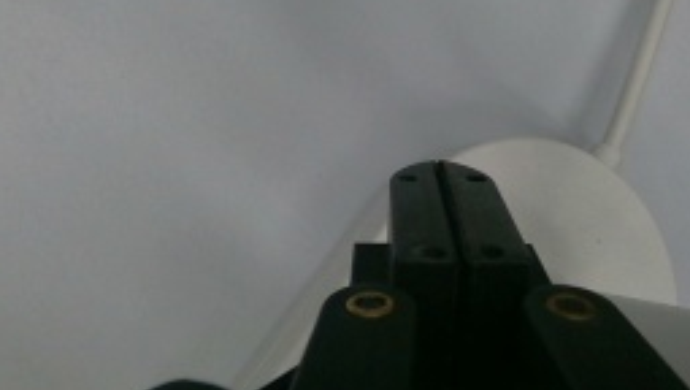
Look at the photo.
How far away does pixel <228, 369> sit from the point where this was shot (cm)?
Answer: The depth is 16.9 cm.
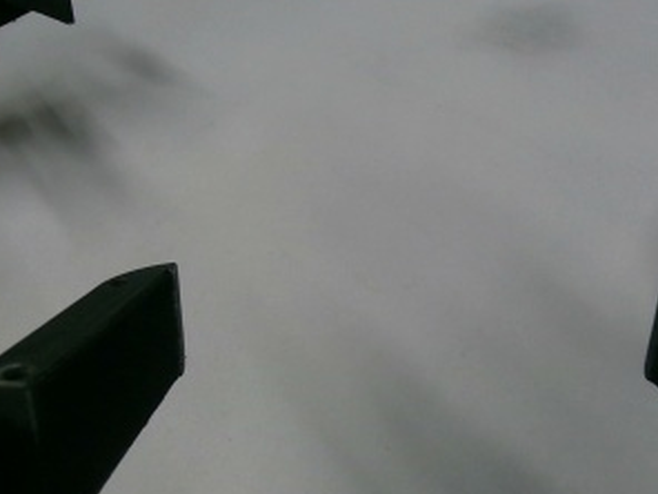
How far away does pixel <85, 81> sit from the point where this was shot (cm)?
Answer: The depth is 39.0 cm.
